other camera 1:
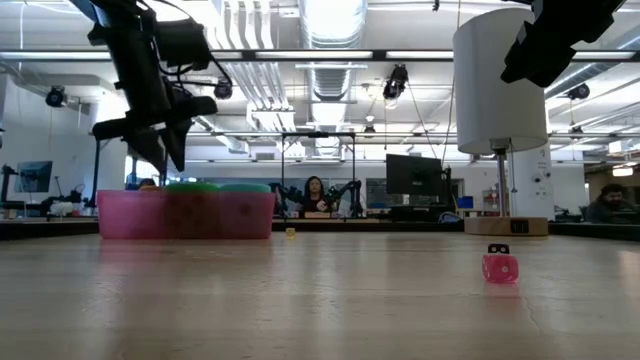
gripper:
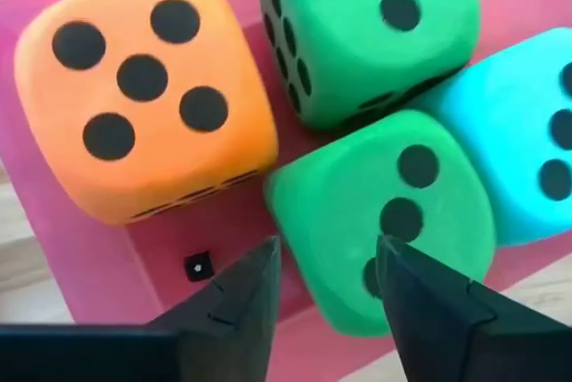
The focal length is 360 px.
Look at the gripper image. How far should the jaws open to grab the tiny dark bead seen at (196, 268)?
Approx. 1.5 centimetres.
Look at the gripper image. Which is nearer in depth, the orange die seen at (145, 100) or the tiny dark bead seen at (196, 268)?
The orange die.
